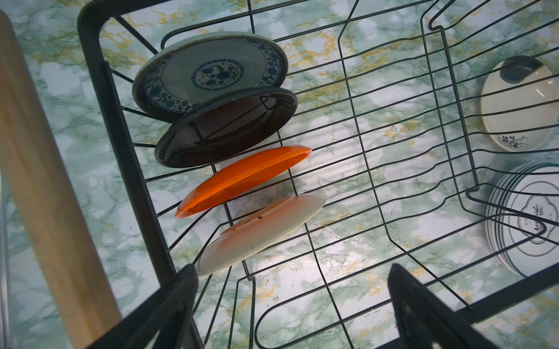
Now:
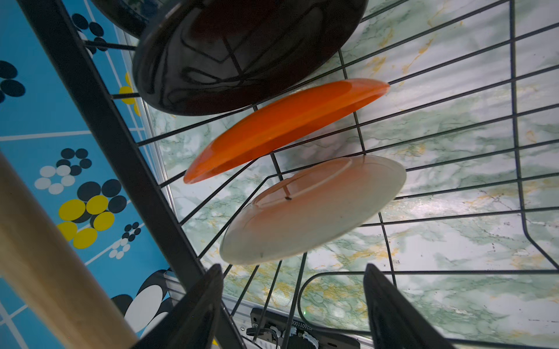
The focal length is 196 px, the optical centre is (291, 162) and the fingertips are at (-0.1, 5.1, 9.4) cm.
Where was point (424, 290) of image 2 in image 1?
[300, 320]
